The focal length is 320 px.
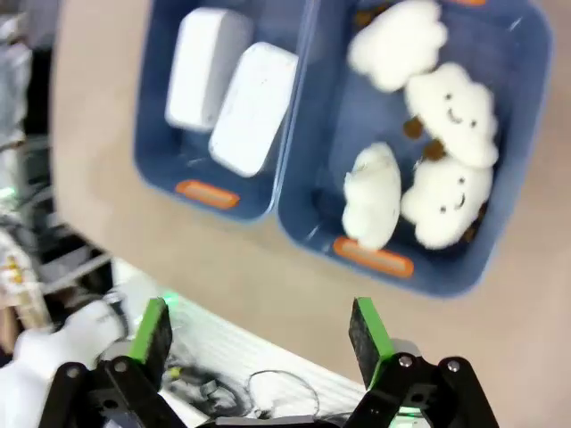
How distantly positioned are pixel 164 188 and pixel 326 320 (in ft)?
0.901

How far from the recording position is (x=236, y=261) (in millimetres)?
467

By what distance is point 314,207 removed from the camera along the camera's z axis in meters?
0.364

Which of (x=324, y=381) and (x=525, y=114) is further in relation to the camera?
(x=324, y=381)

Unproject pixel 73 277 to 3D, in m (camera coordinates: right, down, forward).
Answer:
(-1.436, 0.389, 1.829)

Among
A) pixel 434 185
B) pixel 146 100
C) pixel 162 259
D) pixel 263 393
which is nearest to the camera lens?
pixel 434 185

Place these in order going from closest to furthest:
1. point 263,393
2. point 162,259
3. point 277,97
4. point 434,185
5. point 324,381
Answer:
point 434,185 → point 277,97 → point 162,259 → point 324,381 → point 263,393

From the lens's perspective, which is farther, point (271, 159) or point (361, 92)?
point (271, 159)

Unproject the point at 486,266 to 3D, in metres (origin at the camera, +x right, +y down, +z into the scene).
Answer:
(0.164, 0.038, 0.228)

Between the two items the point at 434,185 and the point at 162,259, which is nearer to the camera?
the point at 434,185

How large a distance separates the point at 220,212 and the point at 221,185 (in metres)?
0.071

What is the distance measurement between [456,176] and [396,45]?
0.129 metres

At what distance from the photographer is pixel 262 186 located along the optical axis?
39.3 cm

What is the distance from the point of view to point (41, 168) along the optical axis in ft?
4.635

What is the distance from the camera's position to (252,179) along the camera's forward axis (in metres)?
0.402

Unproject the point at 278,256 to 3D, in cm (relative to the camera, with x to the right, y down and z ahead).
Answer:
(-1.0, 4.9, 43.2)

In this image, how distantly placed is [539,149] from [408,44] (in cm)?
17.6

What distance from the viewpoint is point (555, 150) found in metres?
0.247

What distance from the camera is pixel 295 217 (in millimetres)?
325

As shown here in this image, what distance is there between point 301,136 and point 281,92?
0.176 feet

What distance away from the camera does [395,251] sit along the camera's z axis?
319 millimetres

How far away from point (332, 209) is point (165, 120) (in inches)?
9.45

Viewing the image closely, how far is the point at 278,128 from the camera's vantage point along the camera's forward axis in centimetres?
31.8
